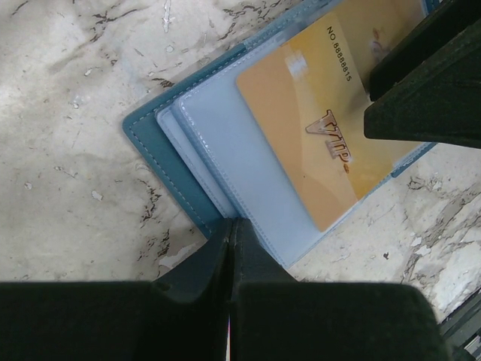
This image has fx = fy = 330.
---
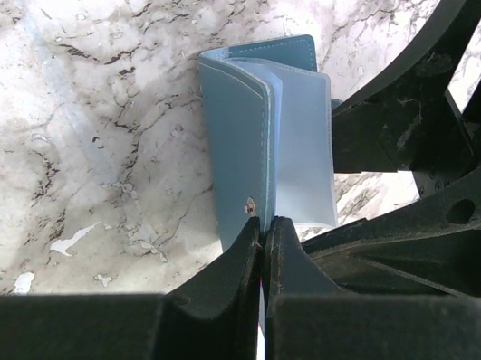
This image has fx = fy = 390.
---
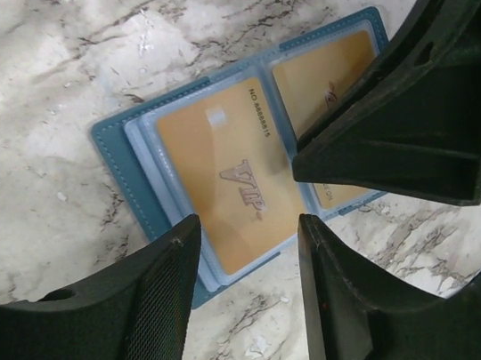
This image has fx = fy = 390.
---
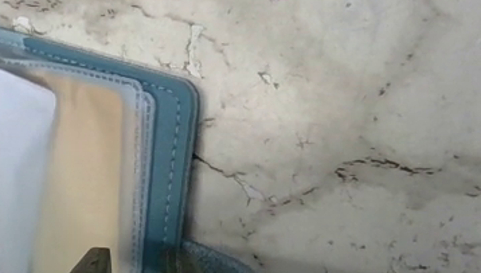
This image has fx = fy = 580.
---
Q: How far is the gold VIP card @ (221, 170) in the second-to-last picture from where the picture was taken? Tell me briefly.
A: Depth: 185 mm.
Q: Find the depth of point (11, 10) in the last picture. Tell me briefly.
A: Looks like 161 mm.
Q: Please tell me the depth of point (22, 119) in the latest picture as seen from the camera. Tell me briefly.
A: Estimated at 153 mm.
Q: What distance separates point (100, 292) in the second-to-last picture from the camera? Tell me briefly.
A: About 77 mm from the camera.
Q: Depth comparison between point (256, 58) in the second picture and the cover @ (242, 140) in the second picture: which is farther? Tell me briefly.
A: Point (256, 58) in the second picture is deeper.
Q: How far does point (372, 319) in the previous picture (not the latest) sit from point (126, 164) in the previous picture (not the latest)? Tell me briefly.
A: I get 142 mm.
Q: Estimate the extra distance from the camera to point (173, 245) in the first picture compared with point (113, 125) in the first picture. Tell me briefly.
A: Roughly 21 mm farther from the camera.
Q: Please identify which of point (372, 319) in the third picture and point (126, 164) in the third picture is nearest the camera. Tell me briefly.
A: That would be point (372, 319) in the third picture.
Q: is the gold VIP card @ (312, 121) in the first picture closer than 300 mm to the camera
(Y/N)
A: Y
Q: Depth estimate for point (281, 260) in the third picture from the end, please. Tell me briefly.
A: Estimated at 97 mm.
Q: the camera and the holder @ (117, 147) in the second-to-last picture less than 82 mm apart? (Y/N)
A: N
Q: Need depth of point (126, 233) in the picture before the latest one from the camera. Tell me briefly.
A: Estimated at 183 mm.
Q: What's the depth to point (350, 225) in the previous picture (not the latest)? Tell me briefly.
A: About 241 mm from the camera.
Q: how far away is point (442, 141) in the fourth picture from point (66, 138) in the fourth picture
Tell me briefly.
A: Best guess: 91 mm.
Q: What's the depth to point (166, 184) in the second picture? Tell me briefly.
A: I'd estimate 195 mm.
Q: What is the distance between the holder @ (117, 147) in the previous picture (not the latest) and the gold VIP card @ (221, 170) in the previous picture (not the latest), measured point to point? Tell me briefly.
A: Best guess: 47 mm.
